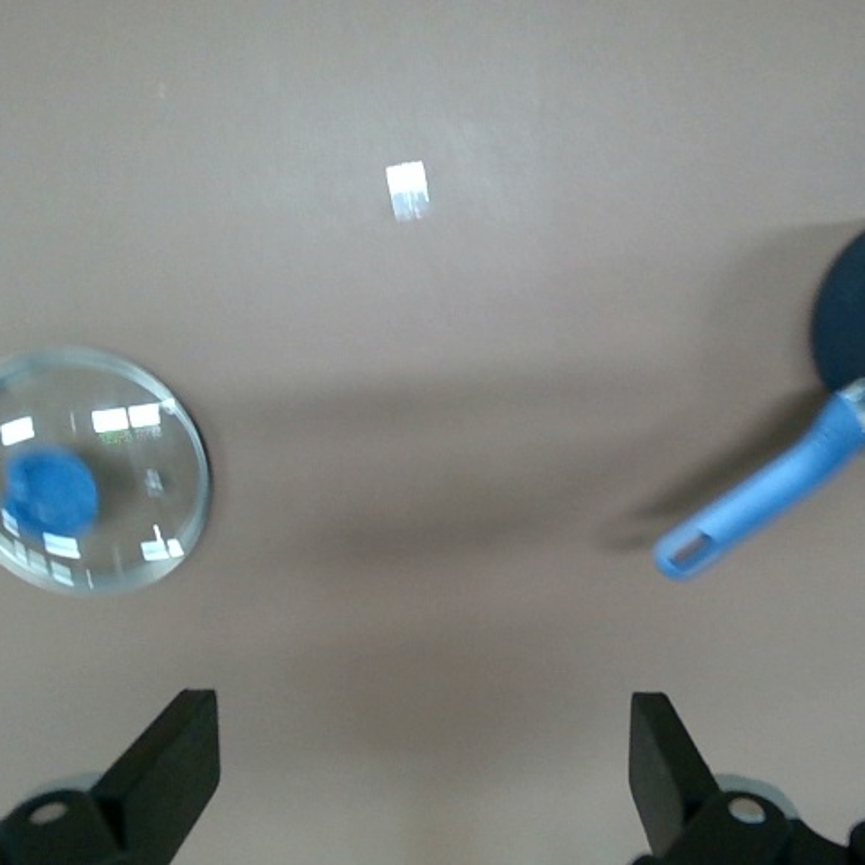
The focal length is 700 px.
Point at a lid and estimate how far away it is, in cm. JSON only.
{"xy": [80, 469], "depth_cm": 42.9}
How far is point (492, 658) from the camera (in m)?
0.540
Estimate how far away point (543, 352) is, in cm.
48.9
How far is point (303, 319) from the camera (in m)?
0.471
